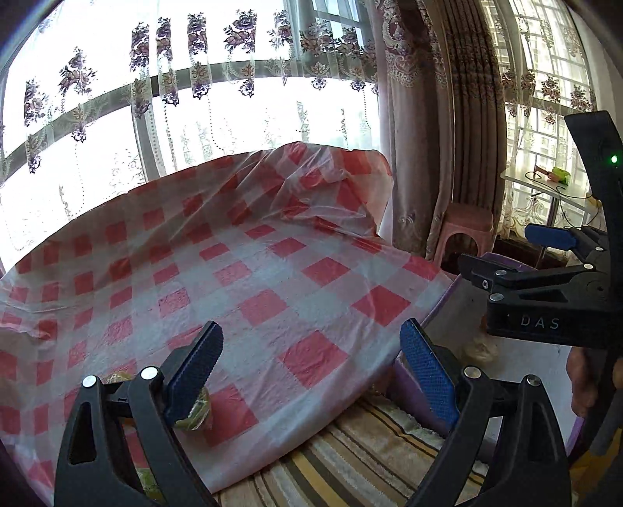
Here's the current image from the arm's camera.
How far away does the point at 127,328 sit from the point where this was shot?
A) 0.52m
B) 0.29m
B
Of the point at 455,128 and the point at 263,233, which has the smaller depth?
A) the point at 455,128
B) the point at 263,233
B
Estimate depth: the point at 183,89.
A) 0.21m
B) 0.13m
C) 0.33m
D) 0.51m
D
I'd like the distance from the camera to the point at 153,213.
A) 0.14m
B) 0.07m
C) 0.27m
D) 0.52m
D
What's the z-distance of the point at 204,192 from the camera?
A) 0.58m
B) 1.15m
A
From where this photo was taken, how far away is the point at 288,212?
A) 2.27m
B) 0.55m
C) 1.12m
B
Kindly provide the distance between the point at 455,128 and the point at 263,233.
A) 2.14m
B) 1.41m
B
